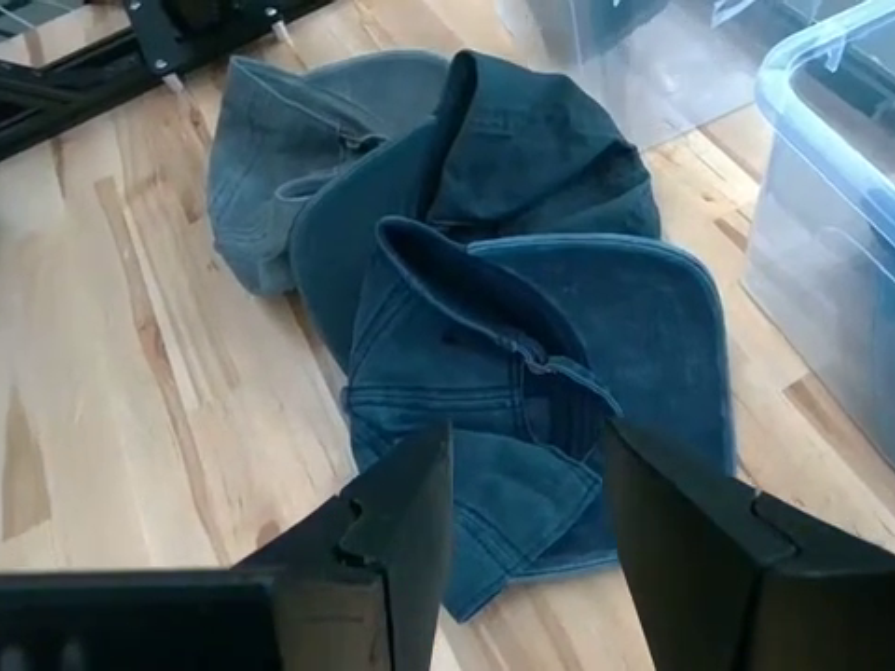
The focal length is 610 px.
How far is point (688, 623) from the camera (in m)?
0.07
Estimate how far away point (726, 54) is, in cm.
42.9
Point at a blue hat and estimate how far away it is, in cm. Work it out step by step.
Position in the image: (532, 334)
Opposite edges: (527, 579), (553, 235)
Size in the image = √((553 - 527)² + (579 - 235)²) = 345 px
Real size ≈ 16.7 cm
Depth = focal length × real size / size in the image = 610 × 16.7 / 345 = 29.5 cm
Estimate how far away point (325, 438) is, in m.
0.36
